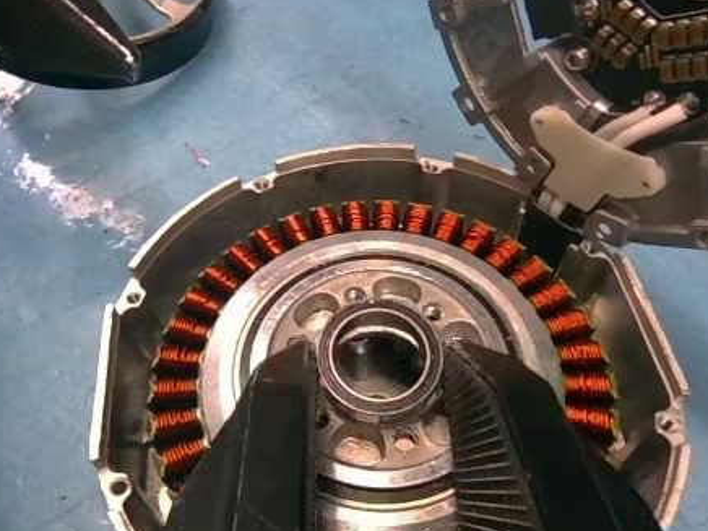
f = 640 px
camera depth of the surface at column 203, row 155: 187 millimeters.
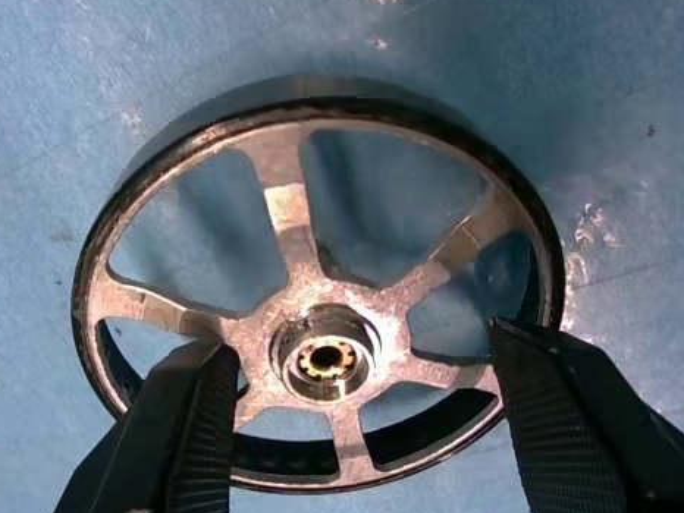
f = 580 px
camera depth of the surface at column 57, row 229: 120 millimeters.
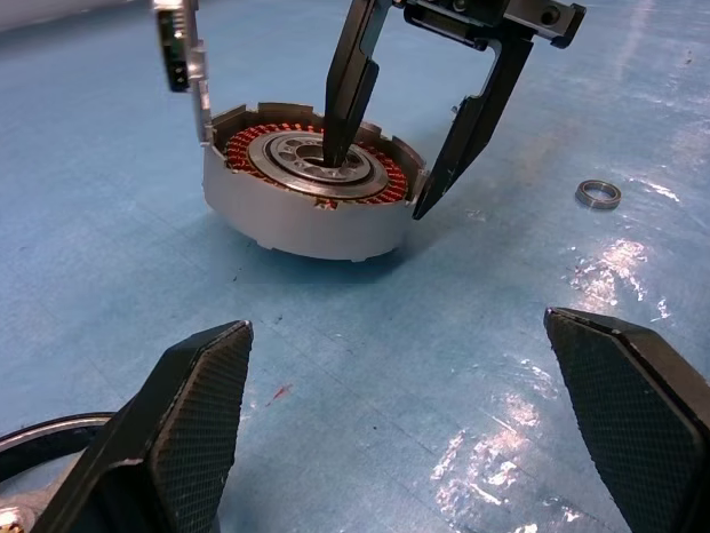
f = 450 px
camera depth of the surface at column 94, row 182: 268 millimeters.
